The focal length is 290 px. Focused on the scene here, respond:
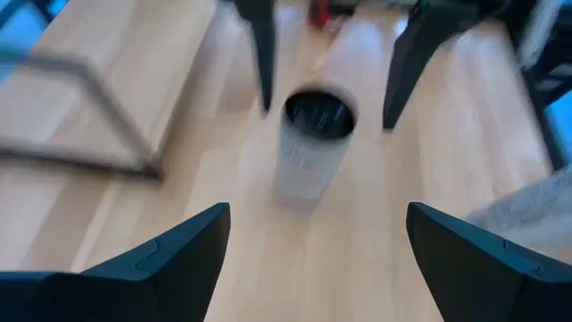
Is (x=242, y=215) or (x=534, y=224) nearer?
(x=534, y=224)

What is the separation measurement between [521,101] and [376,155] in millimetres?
275

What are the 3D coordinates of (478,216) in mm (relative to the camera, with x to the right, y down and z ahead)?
(210, 57, 316)

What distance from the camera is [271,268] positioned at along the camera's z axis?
0.30 m

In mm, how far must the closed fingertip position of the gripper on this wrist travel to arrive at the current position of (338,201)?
241

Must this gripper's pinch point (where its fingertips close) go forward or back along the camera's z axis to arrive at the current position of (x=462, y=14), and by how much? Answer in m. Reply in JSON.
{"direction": "forward", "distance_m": 0.052}

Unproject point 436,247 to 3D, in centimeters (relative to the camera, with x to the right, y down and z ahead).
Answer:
(4.4, 2.5, 8.6)

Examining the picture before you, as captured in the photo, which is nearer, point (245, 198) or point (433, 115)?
point (245, 198)

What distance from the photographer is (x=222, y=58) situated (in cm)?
43.5

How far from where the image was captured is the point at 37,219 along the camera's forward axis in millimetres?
304

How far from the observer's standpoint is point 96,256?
0.29 m

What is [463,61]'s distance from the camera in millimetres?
481

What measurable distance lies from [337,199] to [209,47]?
0.988 feet

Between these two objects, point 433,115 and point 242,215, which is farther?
point 433,115

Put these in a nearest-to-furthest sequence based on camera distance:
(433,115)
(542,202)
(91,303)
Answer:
(91,303)
(542,202)
(433,115)

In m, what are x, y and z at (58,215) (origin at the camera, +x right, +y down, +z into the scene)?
(-0.248, 0.055, 0.309)

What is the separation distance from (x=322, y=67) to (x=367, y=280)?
307 mm

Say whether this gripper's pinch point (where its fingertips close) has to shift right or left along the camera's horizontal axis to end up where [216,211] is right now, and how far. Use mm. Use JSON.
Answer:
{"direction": "left", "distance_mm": 34}

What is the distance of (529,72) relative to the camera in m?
0.48

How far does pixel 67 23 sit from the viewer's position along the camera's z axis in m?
0.38

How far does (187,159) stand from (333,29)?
1.025 ft

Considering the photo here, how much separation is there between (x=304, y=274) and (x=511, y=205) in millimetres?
211

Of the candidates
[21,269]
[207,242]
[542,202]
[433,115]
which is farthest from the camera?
[433,115]

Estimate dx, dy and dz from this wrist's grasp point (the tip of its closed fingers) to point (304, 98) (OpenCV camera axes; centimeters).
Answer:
(0.2, -7.0, 11.7)

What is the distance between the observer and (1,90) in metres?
0.32

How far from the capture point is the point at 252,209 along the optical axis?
1.087ft

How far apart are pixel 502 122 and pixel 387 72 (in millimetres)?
184
